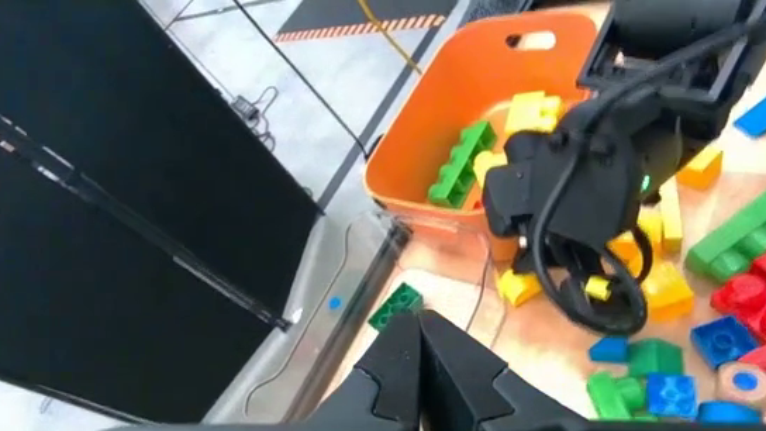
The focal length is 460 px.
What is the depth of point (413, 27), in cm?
235.0
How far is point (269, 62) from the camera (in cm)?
302.2
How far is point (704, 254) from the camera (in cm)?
38.3
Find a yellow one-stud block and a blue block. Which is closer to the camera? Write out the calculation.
Yellow one-stud block: at (697, 175), depth ≈ 43.1 cm
Blue block: at (723, 340), depth ≈ 35.1 cm
Comparison: 35.1 < 43.1
Closer: blue block
